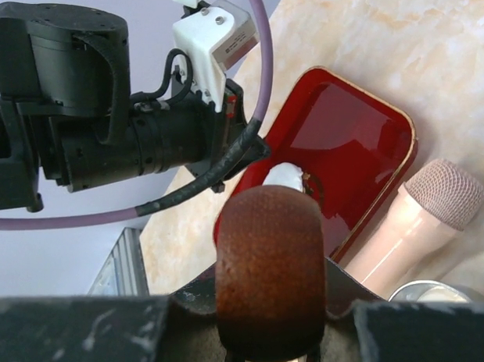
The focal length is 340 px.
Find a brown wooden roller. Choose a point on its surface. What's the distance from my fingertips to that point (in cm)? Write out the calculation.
Where the fingertips would meet: at (279, 230), depth ≈ 14.9 cm
Brown wooden roller: at (270, 251), depth ≈ 6.2 cm
Forward = object depth - fingertip depth = 6.2 - 14.9 = -8.7 cm
Right of the fingertips ≈ 0.1 cm
Down from the fingertips ≈ -0.8 cm
Straight-line distance = √(forward² + right² + down²) = √((-8.7)² + 0.1² + (-0.8)²) = 8.7 cm
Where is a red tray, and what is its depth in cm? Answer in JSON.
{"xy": [342, 134], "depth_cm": 32.7}
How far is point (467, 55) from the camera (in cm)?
25.4
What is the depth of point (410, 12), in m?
0.30
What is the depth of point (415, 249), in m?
0.21
